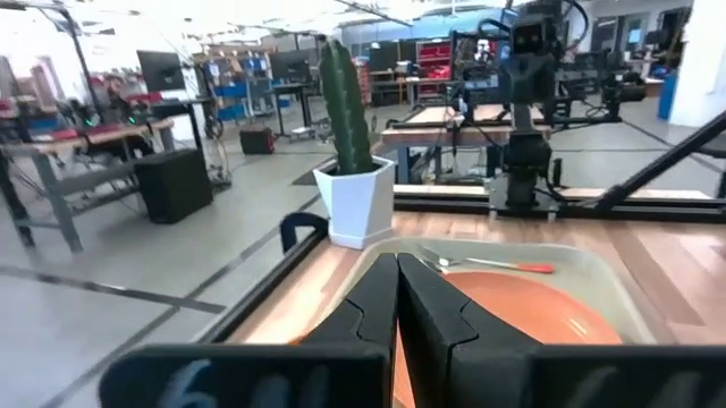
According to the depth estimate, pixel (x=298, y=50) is 515 cm from the camera.
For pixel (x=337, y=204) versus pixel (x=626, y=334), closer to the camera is pixel (x=626, y=334).
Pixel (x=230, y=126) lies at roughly 595 cm from the camera.
